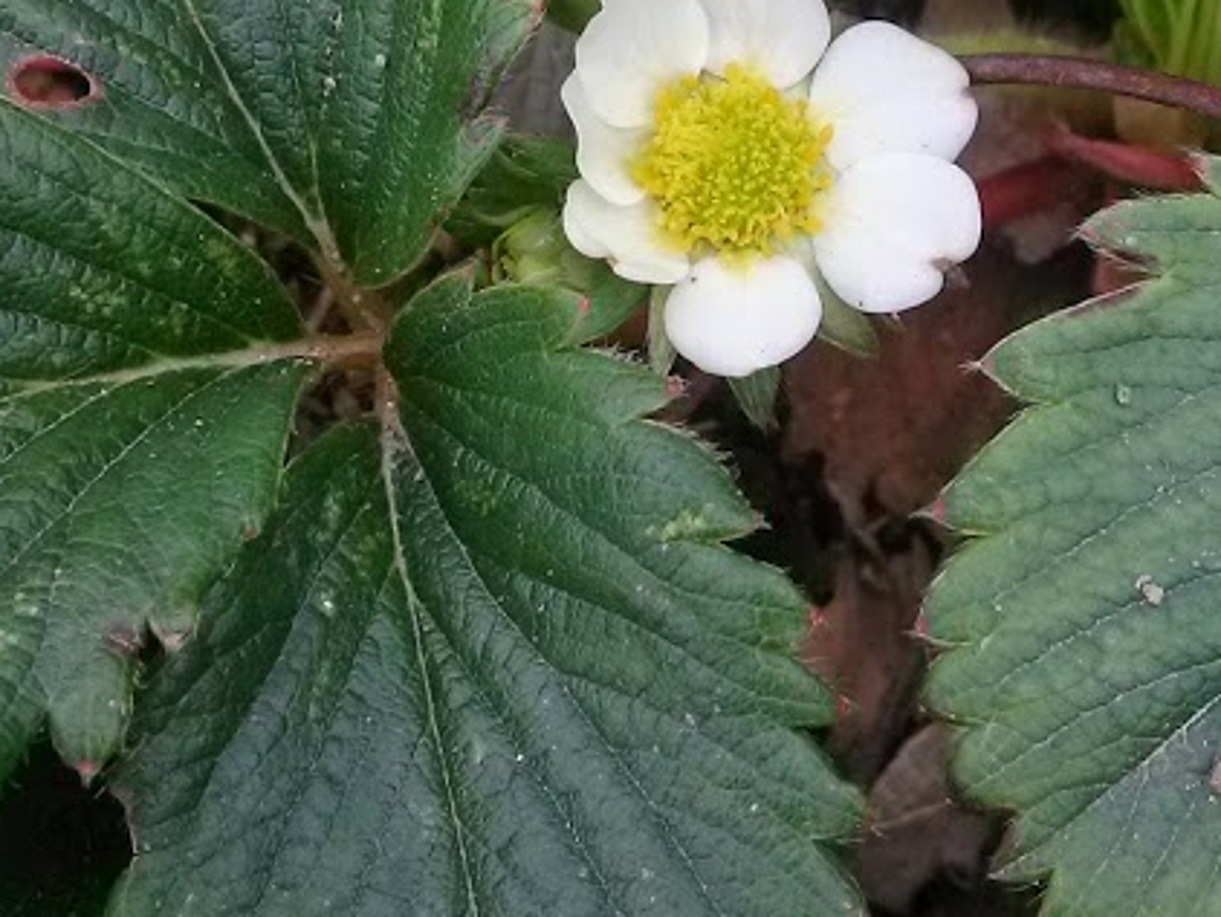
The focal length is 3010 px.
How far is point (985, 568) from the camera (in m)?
0.19
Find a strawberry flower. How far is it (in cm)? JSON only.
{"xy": [765, 160], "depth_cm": 19.0}
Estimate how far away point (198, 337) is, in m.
0.19
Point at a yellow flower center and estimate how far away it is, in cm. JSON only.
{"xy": [733, 163], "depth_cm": 19.0}
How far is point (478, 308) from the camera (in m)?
0.18
